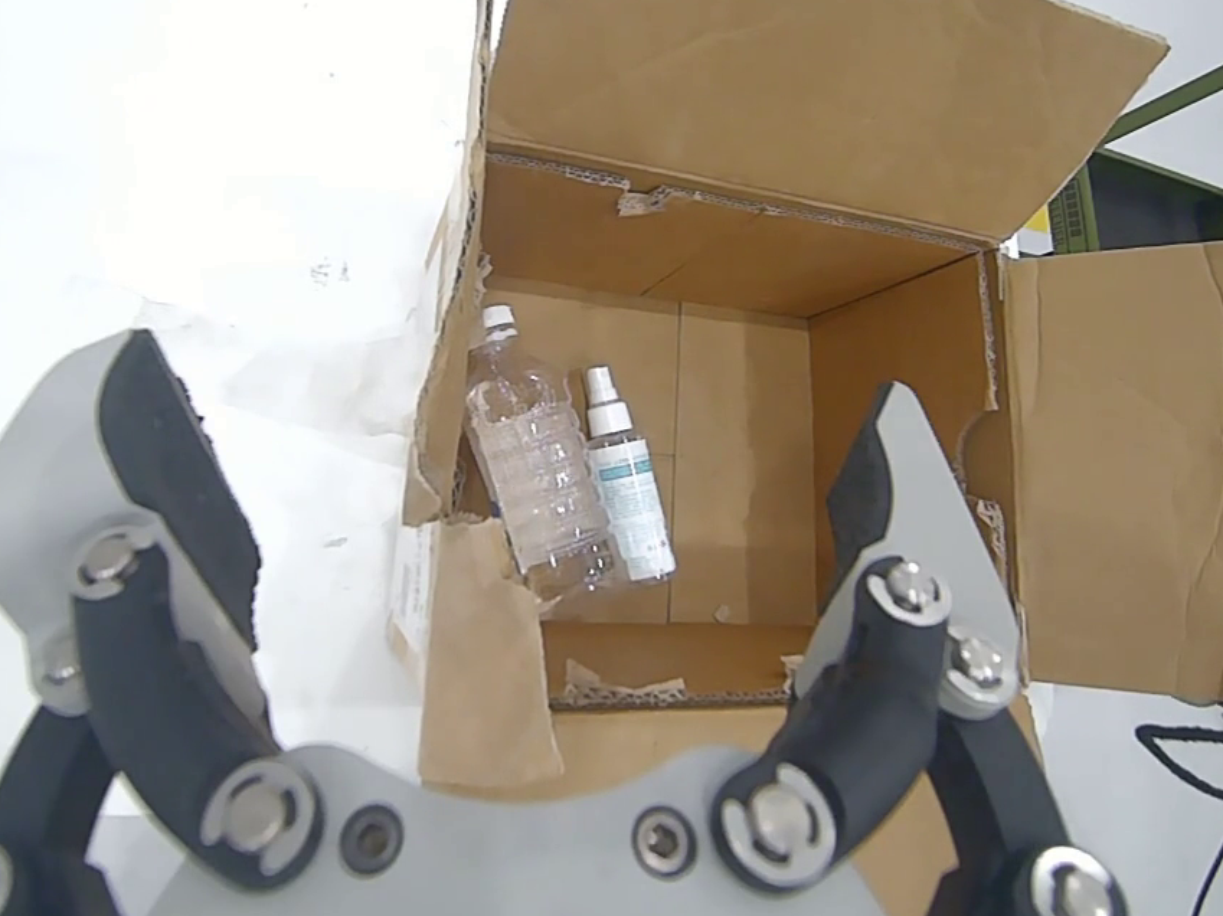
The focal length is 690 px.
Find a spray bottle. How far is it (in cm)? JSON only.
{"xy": [618, 490], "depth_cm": 42.8}
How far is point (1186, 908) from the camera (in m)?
1.247
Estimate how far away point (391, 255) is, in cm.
45.1
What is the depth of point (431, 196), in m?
0.466
